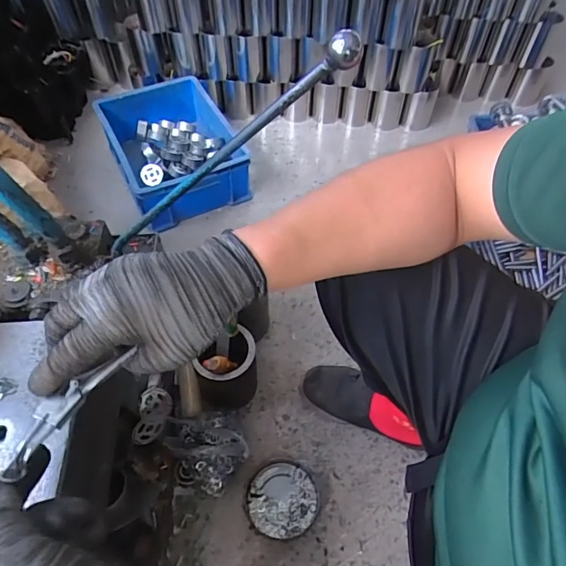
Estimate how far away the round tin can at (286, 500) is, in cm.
77.9
